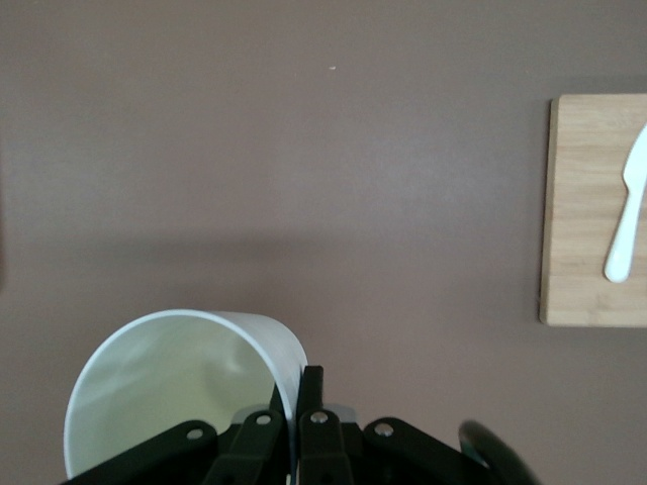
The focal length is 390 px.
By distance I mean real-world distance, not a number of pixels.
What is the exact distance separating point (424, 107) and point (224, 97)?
208 mm

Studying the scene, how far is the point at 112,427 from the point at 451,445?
0.394 m

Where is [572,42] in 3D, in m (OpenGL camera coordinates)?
(0.251, 0.205, -0.394)

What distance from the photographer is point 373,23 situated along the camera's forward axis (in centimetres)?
39.8

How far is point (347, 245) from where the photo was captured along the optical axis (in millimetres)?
420

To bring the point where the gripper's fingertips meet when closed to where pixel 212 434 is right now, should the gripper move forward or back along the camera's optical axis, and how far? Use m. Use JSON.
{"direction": "back", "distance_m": 0.054}

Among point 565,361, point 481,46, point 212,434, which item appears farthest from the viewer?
point 565,361

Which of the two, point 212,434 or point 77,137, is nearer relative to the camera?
point 212,434

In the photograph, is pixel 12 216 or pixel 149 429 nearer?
pixel 149 429

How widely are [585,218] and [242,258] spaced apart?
1.184 feet

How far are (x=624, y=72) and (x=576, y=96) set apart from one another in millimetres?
61

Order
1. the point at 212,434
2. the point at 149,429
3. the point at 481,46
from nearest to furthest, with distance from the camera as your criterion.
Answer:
the point at 212,434 → the point at 149,429 → the point at 481,46

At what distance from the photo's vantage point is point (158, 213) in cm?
42.3

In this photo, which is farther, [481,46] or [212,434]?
[481,46]

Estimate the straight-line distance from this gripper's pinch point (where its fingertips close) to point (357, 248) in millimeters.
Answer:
266

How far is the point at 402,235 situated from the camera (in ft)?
1.369

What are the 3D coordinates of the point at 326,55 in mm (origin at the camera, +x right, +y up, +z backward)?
(0, 195, -402)

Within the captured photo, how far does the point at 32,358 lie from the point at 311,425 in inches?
18.62

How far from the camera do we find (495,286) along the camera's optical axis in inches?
16.51

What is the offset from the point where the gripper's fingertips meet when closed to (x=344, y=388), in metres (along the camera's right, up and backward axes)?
(0.031, -0.101, -0.271)

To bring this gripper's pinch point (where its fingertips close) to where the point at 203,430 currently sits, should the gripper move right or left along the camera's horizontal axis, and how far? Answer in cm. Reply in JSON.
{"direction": "left", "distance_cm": 2.4}

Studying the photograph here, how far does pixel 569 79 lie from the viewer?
1.303 ft

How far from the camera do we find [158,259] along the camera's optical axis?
0.428m

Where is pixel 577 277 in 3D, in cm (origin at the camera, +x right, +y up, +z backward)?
(26.2, -3.5, -40.4)

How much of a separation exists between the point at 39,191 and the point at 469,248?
0.472 metres

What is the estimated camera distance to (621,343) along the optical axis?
421 millimetres

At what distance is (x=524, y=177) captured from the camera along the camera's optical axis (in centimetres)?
40.8
